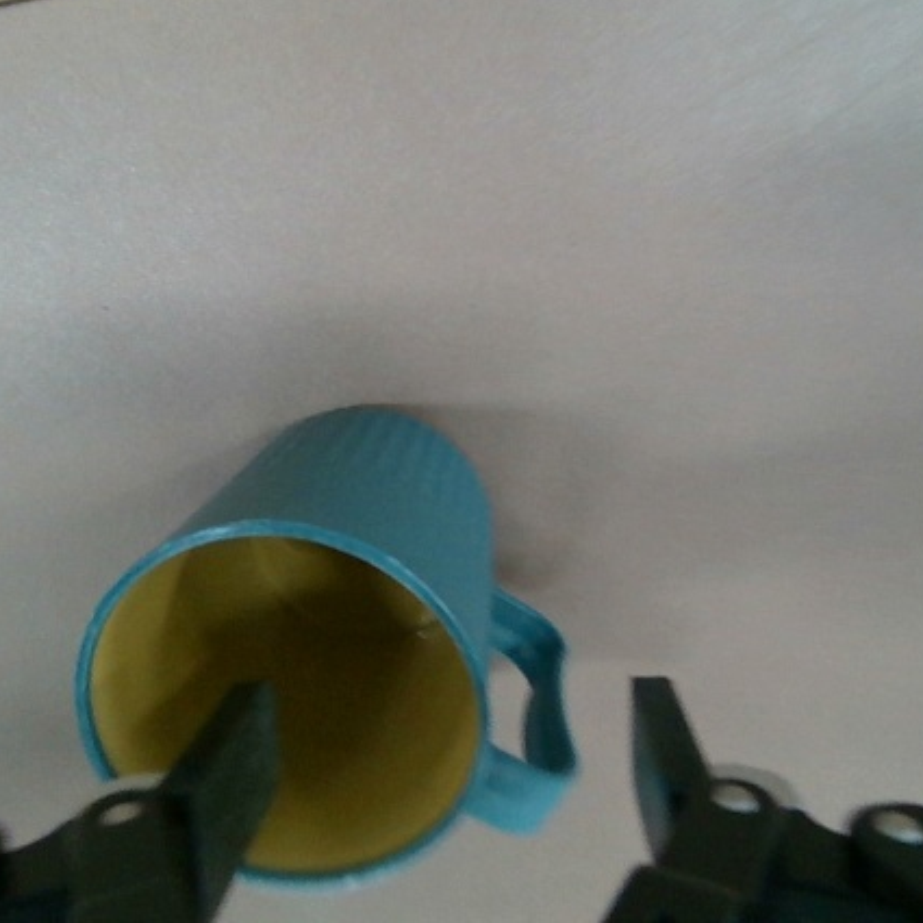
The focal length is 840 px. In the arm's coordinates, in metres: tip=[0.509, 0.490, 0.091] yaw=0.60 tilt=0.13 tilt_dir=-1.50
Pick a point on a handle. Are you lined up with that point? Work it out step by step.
Handle: pixel (517, 793)
Where the gripper would land: (487, 538)
Gap right in the image ≈ 0.012 m
Gap up in the image ≈ -0.024 m
Image right, in the arm's axes = (cos(yaw), sin(yaw)) = (cos(0.60), sin(0.60)) = (0.825, 0.565)
Image up, in the arm's axes = (-sin(yaw), cos(yaw)) = (-0.565, 0.825)
Move = gap right × image right + gap up × image up = 0.012 × (0.825, 0.565) + (-0.024) × (-0.565, 0.825) = (0.023, -0.013) m
Goal = tip + move = (0.509, 0.490) + (0.023, -0.013) = (0.532, 0.477) m
Distance to move = √(0.023² + (-0.013)²) = 0.026 m
Lined up (within 0.02 m)? 0.026 ≥ 0.02, so no
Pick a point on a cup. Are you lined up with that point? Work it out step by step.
Cup: pixel (331, 576)
Where the gripper would land: (487, 538)
Gap right in the image ≈ -0.045 m
Gap up in the image ≈ -0.007 m
Image right, in the arm's axes = (cos(yaw), sin(yaw)) = (cos(0.60), sin(0.60)) = (0.825, 0.565)
Image up, in the arm's axes = (-sin(yaw), cos(yaw)) = (-0.565, 0.825)
Move = gap right × image right + gap up × image up = -0.045 × (0.825, 0.565) + (-0.007) × (-0.565, 0.825) = (-0.033, -0.031) m
Goal = tip + move = (0.509, 0.490) + (-0.033, -0.031) = (0.476, 0.459) m
Distance to move = √((-0.033)² + (-0.031)²) = 0.045 m
Lined up (within 0.02 m)? 0.045 ≥ 0.02, so no
